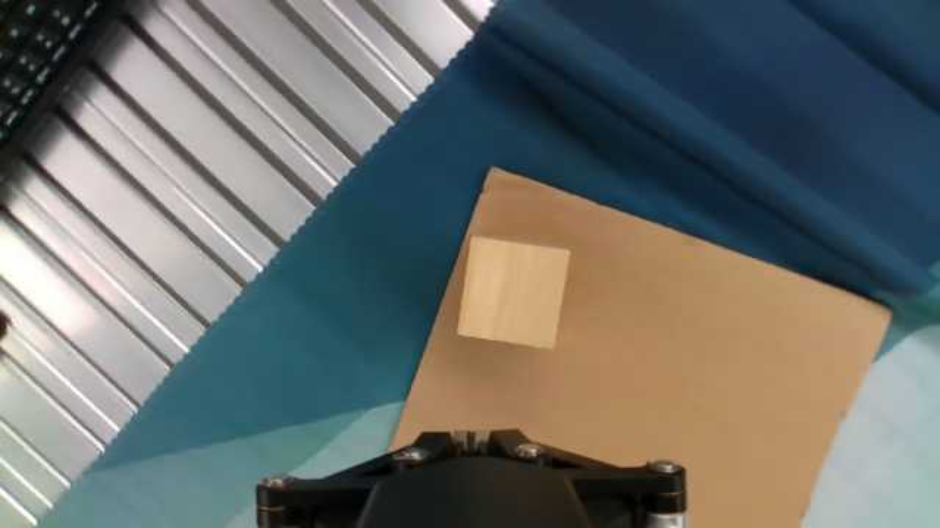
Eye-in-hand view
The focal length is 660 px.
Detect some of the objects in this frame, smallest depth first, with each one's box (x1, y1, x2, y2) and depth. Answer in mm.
wooden block: [458, 236, 570, 349], 395 mm
black keyboard: [0, 0, 126, 177], 433 mm
blue cloth: [43, 0, 940, 527], 444 mm
brown cardboard sheet: [395, 169, 890, 528], 455 mm

